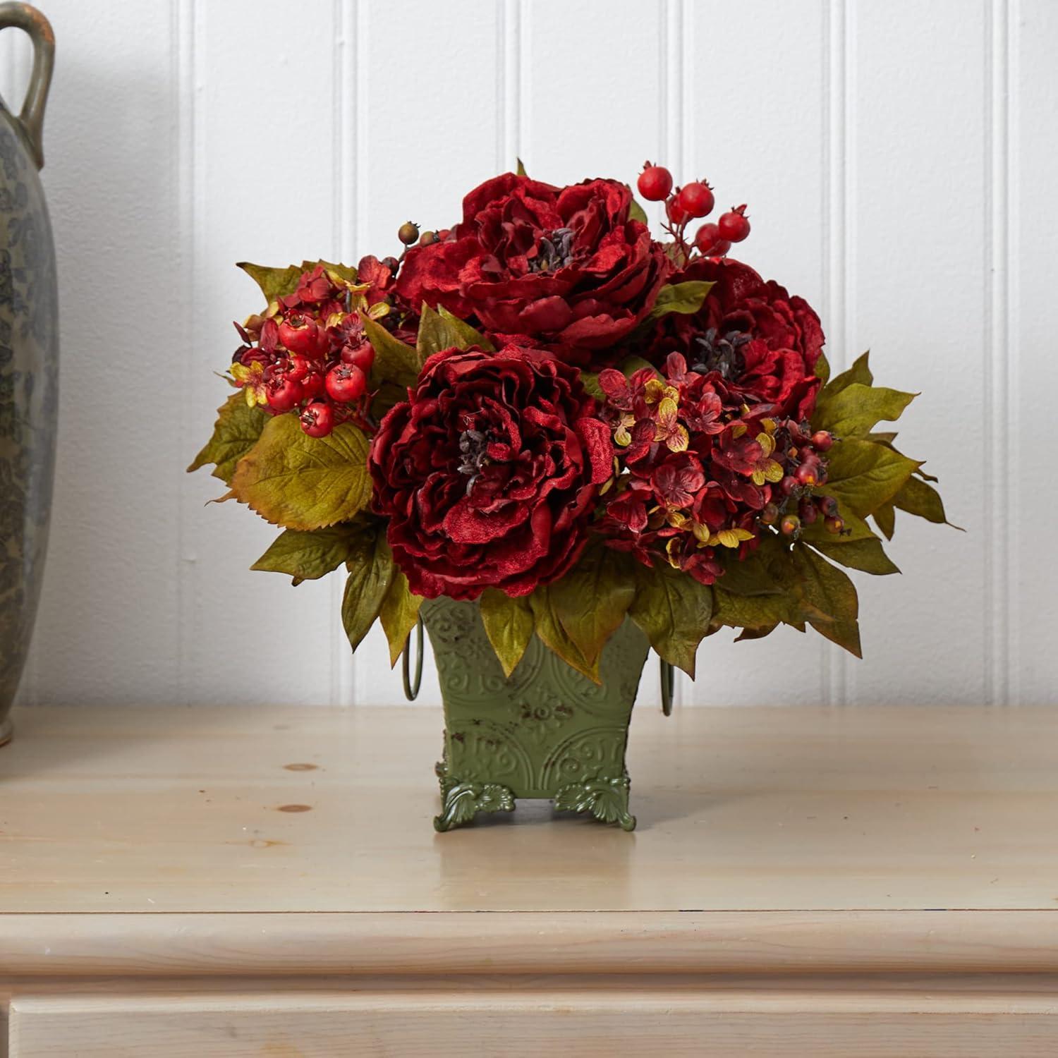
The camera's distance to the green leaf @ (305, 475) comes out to 87.8 cm.
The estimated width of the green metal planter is 12.3 cm.
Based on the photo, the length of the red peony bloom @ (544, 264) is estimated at 13.9 cm.
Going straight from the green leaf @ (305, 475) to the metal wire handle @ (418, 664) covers 18.6 cm.
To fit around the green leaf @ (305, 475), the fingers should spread 7.2 cm.
